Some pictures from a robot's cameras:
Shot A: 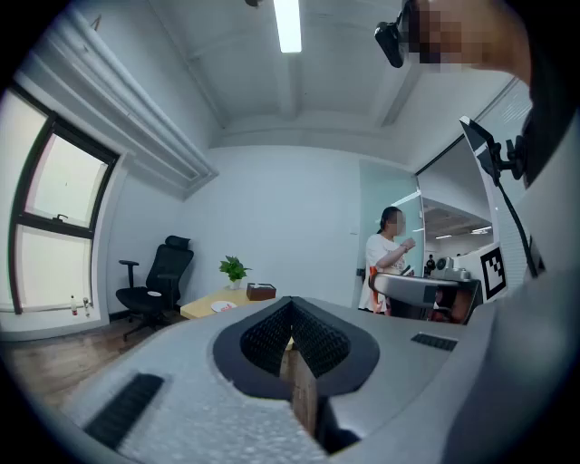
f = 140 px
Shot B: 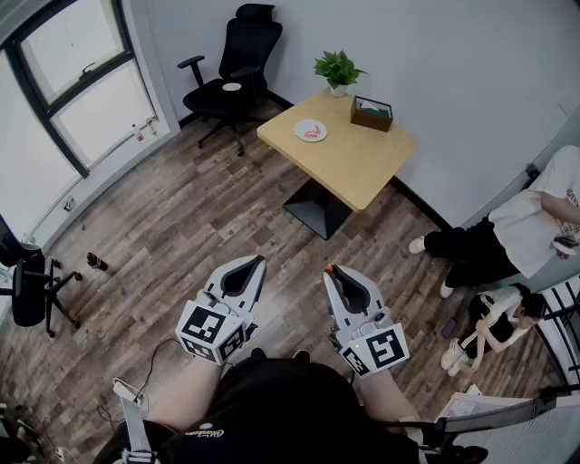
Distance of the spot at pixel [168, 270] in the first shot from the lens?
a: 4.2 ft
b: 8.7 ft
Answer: a
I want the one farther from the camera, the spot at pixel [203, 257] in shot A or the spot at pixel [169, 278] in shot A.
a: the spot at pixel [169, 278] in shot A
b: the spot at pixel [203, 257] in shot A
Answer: b
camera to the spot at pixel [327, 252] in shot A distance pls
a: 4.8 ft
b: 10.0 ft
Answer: a
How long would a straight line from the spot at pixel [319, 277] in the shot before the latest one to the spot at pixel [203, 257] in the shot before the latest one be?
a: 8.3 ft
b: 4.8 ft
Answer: b
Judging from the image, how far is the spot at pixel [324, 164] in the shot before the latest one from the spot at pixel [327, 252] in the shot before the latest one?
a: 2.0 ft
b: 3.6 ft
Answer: b
